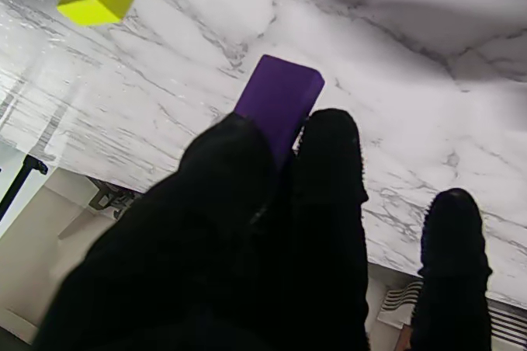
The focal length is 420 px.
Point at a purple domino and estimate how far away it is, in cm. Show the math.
Position in the image: (277, 100)
Opposite edges: (242, 91), (303, 122)
Apparent size = √((303 - 242)² + (122 - 91)²) = 68 px
True size ≈ 1.9 cm
Distance = focal length × true size / apparent size = 420 × 1.9 / 68 = 11.7 cm
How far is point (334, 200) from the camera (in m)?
0.107
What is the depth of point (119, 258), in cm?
6.4
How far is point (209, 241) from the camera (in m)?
0.068
